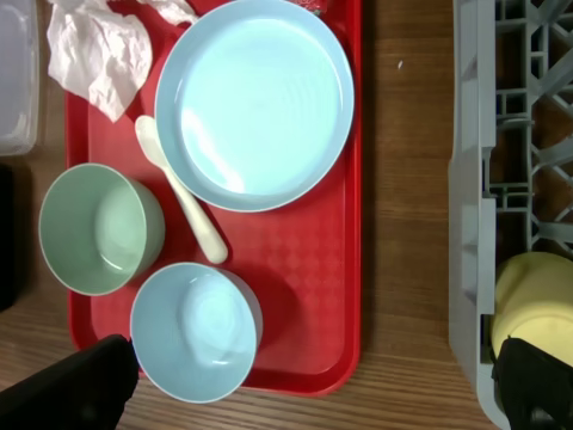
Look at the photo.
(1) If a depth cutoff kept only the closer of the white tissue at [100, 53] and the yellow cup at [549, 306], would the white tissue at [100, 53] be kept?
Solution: no
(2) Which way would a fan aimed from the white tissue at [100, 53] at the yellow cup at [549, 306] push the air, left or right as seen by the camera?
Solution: right
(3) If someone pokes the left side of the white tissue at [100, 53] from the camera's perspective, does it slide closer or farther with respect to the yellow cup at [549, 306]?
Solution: closer
